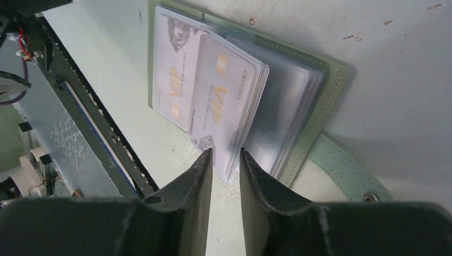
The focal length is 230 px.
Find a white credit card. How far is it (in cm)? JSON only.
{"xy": [179, 32], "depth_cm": 16.7}
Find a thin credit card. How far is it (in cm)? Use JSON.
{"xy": [229, 70], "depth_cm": 14.0}
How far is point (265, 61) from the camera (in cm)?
13.1
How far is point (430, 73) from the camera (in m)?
0.099
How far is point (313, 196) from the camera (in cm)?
16.1
